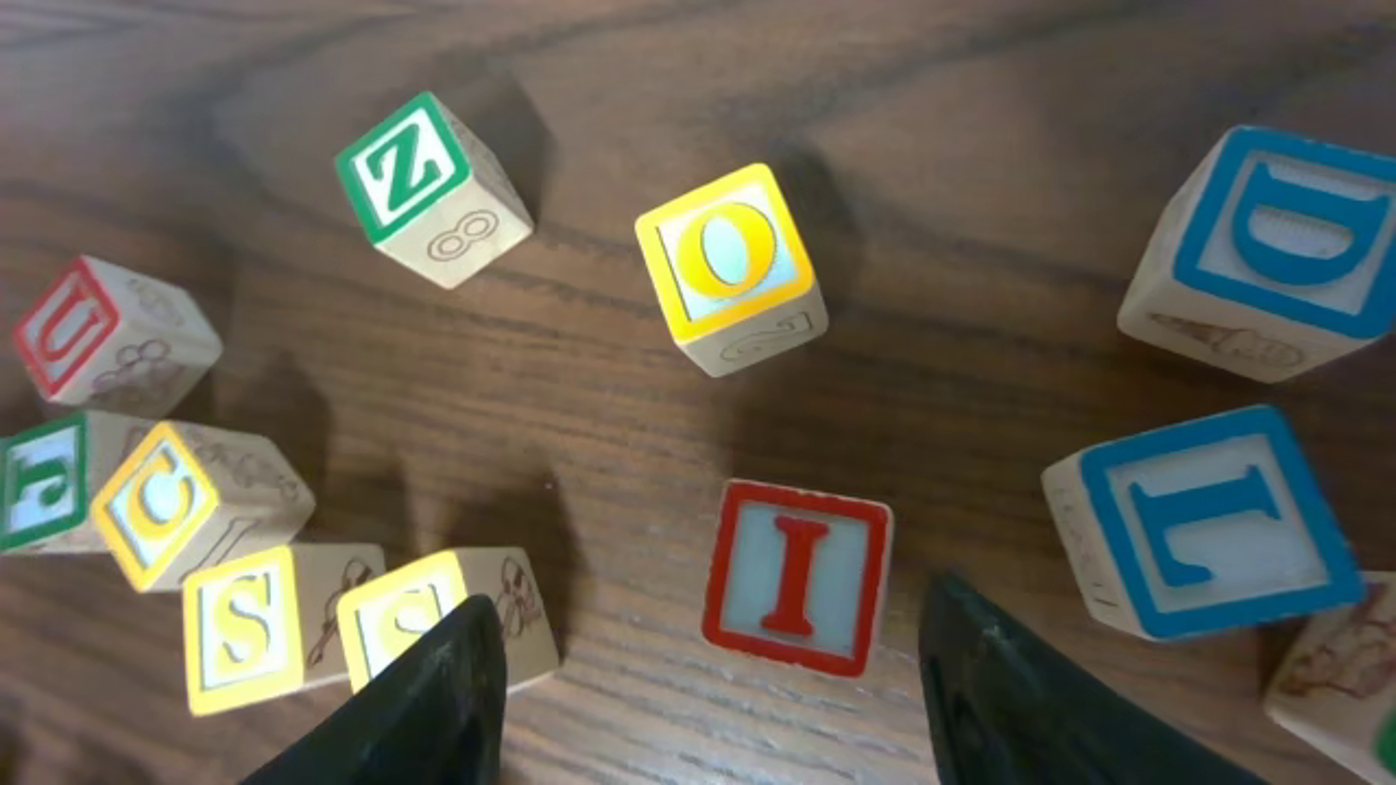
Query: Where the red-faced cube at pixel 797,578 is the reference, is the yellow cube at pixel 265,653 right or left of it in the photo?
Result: left
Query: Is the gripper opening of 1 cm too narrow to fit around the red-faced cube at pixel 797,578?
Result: yes
